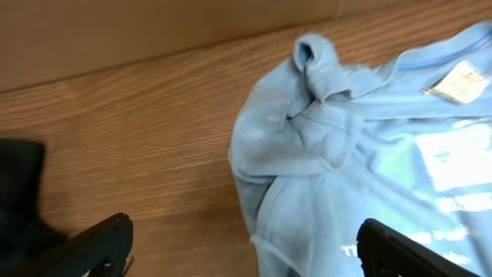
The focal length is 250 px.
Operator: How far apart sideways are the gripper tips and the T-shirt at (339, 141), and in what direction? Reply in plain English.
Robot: About 2.9 in to the right.
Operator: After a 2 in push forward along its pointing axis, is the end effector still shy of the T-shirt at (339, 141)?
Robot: yes
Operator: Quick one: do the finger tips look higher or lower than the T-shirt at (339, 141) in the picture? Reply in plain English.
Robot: In the picture, the finger tips appear lower than the T-shirt at (339, 141).
